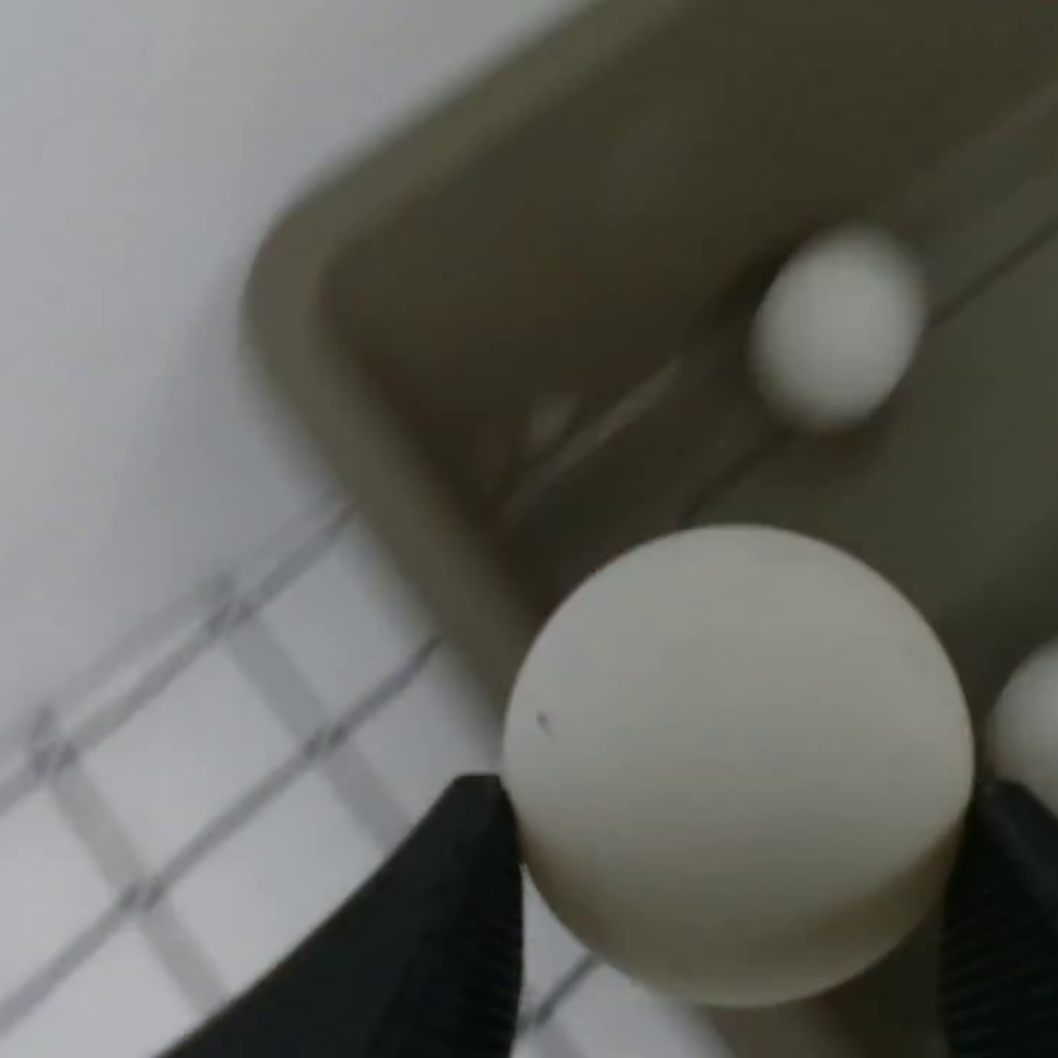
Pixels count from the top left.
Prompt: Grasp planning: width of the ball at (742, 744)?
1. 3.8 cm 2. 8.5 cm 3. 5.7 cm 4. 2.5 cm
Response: 1

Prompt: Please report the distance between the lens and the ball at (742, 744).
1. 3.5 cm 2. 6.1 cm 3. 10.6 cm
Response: 3

